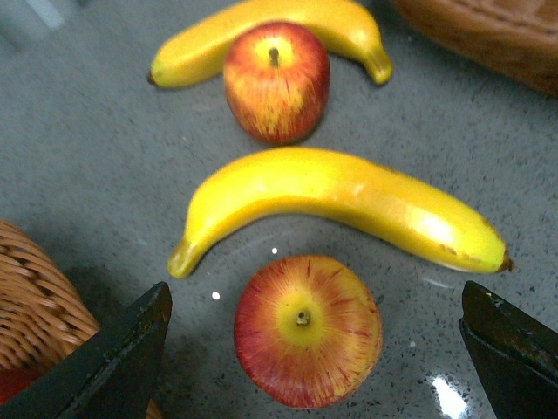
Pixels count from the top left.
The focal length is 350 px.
What's the camera depth reading for the spot at pixel [376, 172]? about 19.2 centimetres
What's the camera depth reading for the spot at pixel [545, 118]? about 22.8 centimetres
What's the camera depth reading for the spot at pixel [345, 360]? about 13.5 centimetres
